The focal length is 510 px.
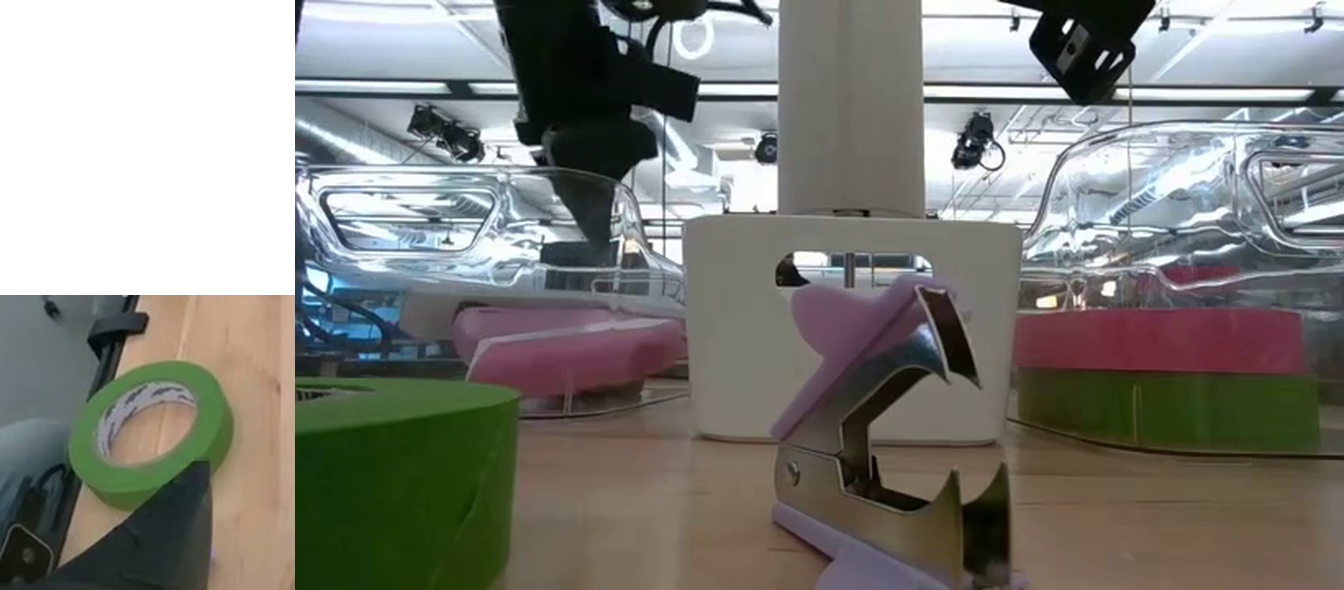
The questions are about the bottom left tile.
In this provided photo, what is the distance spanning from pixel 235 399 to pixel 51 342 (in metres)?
1.884

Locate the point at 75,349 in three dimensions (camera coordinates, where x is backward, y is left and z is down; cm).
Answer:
(-207.5, 28.4, -37.5)

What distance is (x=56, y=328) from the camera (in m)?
2.222

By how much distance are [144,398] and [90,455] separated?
0.219 ft

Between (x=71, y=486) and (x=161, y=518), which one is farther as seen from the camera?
(x=71, y=486)

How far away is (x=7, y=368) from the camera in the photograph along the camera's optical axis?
85.63 inches

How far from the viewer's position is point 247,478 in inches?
13.13

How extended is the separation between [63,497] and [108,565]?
32.5 centimetres

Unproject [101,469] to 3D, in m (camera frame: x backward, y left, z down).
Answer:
(-0.357, 0.029, 0.017)

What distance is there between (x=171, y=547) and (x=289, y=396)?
312mm

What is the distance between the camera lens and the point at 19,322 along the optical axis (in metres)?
2.370

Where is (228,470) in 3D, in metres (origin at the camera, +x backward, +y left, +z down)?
(-0.344, -0.055, 0.019)

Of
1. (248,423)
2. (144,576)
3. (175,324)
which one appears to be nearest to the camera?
(144,576)

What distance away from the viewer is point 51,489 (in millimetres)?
379

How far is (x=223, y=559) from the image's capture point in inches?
12.08

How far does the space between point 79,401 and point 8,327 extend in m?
0.759

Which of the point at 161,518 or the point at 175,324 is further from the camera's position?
the point at 175,324

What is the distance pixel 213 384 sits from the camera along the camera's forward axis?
363mm

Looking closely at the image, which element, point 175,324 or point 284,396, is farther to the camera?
point 175,324

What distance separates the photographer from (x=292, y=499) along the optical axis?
0.311m

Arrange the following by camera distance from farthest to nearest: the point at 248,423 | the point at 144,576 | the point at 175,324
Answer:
the point at 175,324
the point at 248,423
the point at 144,576

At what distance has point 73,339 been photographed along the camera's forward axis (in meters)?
2.117

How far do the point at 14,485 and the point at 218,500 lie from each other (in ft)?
1.632
